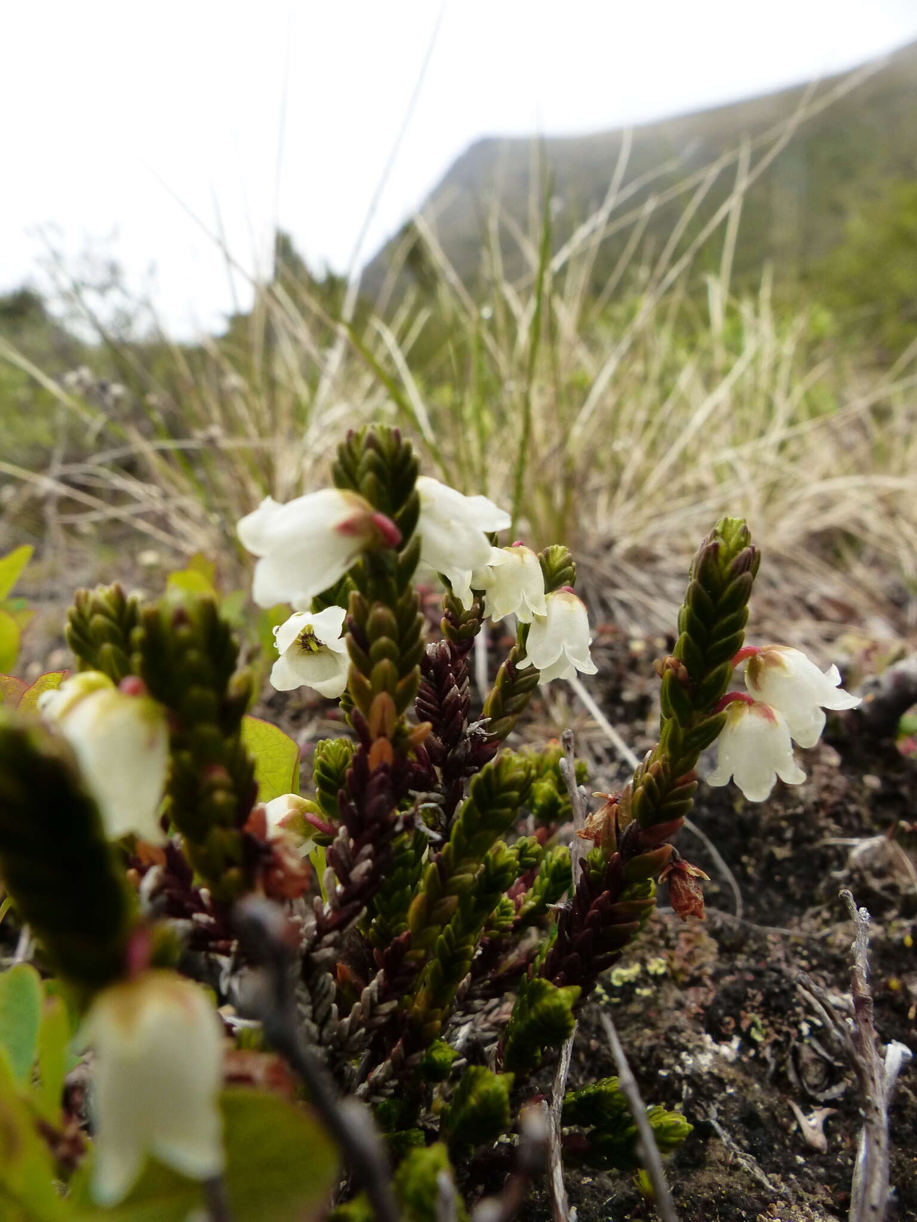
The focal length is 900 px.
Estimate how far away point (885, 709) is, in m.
0.10
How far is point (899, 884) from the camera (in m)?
0.08
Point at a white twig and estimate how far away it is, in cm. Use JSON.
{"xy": [604, 724], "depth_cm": 9.0}
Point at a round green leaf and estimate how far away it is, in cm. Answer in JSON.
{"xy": [271, 758], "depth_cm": 5.4}
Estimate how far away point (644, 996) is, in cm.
6.9
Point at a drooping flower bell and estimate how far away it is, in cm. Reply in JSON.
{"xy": [154, 1080], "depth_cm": 2.6}
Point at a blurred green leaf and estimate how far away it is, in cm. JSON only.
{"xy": [53, 1058], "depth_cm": 3.4}
